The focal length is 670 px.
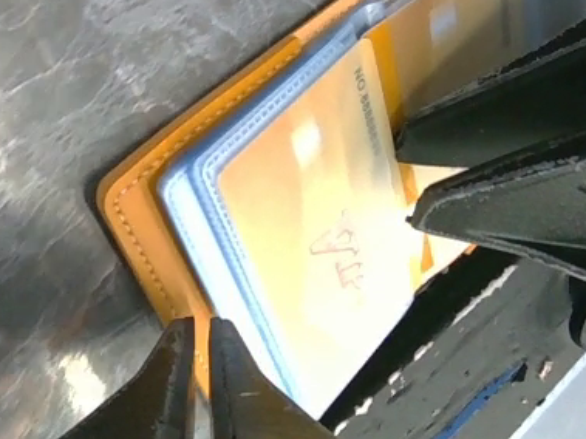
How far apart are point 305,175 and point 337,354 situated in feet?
0.187

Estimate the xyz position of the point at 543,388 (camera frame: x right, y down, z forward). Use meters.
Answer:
(0.126, 0.086, 0.353)

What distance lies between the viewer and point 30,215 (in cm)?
11.8

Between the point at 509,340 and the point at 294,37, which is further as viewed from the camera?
the point at 509,340

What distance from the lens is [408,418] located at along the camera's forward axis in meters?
0.262

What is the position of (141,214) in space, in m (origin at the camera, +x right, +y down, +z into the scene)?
(-0.031, -0.001, 0.132)

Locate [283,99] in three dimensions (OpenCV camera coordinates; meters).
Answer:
(-0.002, -0.025, 0.145)

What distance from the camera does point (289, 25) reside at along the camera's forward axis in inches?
5.92

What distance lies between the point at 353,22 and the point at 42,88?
0.244ft

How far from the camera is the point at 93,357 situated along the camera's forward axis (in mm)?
140

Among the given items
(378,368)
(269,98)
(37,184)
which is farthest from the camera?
(378,368)

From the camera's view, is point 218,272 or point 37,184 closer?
point 37,184

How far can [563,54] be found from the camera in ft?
0.540

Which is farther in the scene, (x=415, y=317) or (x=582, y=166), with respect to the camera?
(x=415, y=317)

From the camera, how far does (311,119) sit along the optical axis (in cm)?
15.4

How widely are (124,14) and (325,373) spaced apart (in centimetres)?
11.0

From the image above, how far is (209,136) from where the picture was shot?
135 millimetres

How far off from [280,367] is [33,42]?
0.327 ft

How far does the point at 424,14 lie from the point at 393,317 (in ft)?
0.280

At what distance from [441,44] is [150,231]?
94 mm

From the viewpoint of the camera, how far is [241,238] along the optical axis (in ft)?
0.483

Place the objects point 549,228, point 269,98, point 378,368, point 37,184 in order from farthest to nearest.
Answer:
point 378,368
point 549,228
point 269,98
point 37,184

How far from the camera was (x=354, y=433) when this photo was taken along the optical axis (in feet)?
0.777
